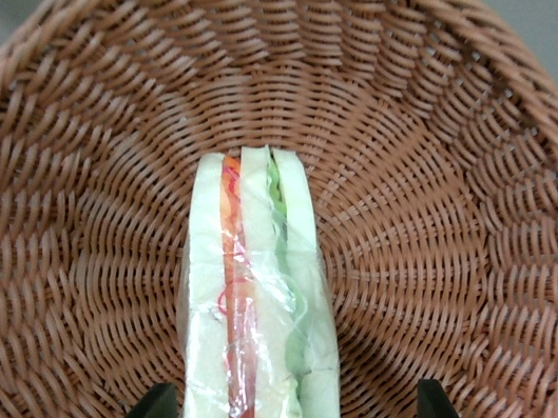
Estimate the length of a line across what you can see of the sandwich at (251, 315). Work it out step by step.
True span ≈ 5.1 cm
Edge pixels: (185, 315), (331, 315)
Span in the image = 331 - 185 = 146 px
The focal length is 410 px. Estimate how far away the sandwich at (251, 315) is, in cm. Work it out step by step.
Distance from the camera = focal length · true span / span in the image = 410 · 5.1 / 146 = 14.3 cm
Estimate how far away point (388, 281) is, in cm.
21.3
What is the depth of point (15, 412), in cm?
18.6
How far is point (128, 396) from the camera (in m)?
0.217
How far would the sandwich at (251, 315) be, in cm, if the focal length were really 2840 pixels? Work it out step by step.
Distance from the camera = focal length · true span / span in the image = 2840 · 5.1 / 146 = 99.2 cm
